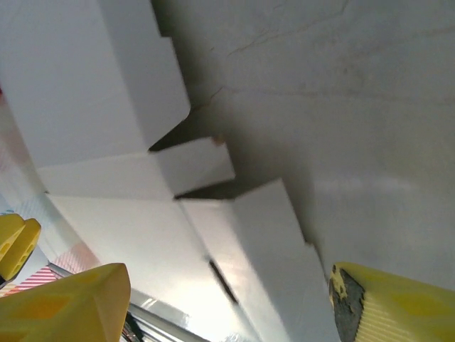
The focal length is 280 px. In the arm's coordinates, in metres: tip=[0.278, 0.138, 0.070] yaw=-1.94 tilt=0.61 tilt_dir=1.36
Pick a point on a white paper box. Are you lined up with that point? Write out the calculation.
White paper box: pixel (249, 229)
Going straight down, the gripper lands at: (299, 190)
Offset right in the picture ≈ -0.013 m
Offset up in the picture ≈ -0.015 m
Picture right, in the arm's axes = (cos(yaw), sin(yaw)) = (cos(-1.94), sin(-1.94)) = (-0.361, -0.933)
Picture up, in the arm's axes = (-sin(yaw), cos(yaw)) = (0.933, -0.361)
Move = offset right × picture right + offset up × picture up = -0.013 × (-0.361, -0.933) + (-0.015) × (0.933, -0.361) = (-0.009, 0.018) m
Goal = tip + move = (0.278, 0.138) + (-0.009, 0.018) = (0.269, 0.156) m
Length of the move = √((-0.009)² + 0.018²) = 0.02012 m
Lined up (within 0.02 m)? 0.02012 ≥ 0.02, so no
